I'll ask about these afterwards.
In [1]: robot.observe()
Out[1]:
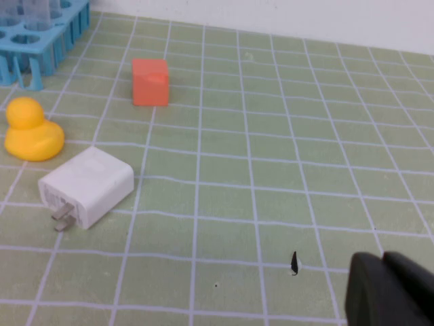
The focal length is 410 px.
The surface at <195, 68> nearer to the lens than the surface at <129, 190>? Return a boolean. False
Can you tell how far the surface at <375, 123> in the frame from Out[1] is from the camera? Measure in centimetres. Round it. 47
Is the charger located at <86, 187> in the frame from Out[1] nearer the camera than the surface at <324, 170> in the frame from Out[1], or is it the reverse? charger located at <86, 187> in the frame from Out[1]
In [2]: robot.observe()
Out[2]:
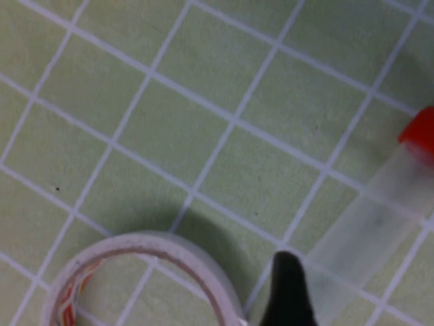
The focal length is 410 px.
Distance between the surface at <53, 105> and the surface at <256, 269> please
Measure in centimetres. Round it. 15
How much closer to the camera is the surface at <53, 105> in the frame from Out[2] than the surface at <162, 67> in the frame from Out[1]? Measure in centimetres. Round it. 19
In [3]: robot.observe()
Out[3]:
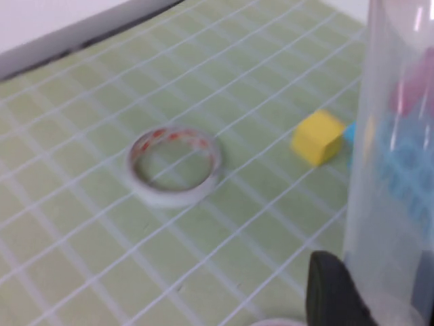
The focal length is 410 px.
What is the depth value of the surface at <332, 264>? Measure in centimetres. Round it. 10
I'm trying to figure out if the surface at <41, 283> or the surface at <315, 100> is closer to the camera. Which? surface at <41, 283>
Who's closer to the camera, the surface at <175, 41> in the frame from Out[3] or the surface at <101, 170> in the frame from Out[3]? surface at <101, 170> in the frame from Out[3]
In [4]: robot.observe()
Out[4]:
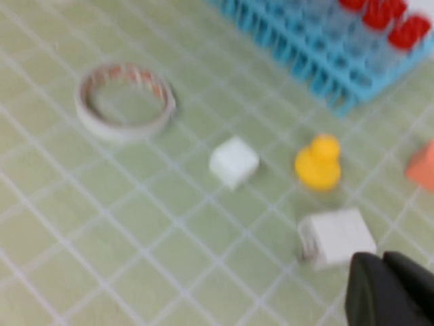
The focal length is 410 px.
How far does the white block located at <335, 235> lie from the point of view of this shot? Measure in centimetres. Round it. 36
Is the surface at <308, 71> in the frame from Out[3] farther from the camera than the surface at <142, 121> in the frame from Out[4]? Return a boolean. True
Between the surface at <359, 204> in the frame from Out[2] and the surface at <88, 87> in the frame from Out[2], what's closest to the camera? surface at <359, 204> in the frame from Out[2]
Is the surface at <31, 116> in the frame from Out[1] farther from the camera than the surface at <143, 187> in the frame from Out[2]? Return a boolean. True
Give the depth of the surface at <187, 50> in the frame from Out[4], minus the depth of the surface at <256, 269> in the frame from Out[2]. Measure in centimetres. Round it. 28
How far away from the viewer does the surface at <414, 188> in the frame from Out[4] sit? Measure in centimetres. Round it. 45
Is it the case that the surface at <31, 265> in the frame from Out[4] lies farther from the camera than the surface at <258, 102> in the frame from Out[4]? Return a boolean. False
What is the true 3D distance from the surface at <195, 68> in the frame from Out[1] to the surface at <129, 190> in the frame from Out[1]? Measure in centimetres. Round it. 24
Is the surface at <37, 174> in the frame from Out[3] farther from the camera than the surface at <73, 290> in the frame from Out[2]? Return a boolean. True
